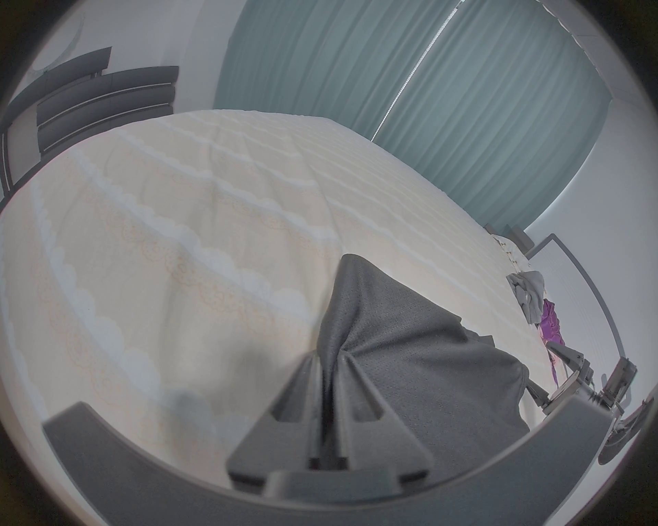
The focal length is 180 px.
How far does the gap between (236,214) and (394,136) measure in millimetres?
1454

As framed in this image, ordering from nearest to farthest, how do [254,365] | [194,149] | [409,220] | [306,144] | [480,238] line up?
[254,365] → [194,149] → [409,220] → [306,144] → [480,238]

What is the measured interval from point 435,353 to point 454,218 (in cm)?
63.8

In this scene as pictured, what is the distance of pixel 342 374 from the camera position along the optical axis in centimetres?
6.8

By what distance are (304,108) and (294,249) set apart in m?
1.576

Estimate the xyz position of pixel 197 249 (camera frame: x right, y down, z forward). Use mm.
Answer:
(-86, -9, 102)

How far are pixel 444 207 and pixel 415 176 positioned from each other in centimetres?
23.9

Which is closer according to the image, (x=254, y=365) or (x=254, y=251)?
(x=254, y=365)

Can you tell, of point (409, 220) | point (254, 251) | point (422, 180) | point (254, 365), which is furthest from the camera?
point (422, 180)

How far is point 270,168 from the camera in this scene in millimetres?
204

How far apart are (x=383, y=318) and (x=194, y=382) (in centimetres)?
12.1

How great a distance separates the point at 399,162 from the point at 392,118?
1.894ft

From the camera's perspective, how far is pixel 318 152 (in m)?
0.328

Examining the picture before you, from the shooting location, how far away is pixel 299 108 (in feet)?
3.736

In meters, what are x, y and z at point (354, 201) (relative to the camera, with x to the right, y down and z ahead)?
(0.039, -0.087, 0.242)

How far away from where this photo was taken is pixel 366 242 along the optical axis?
0.191m

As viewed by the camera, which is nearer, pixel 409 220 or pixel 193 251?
pixel 193 251

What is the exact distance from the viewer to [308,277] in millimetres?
129

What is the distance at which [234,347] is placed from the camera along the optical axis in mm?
80

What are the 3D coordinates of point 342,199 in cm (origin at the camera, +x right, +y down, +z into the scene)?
(2.0, -8.5, 22.9)

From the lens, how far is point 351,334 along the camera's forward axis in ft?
0.352

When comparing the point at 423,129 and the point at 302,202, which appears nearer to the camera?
the point at 302,202

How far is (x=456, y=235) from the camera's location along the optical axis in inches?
16.30
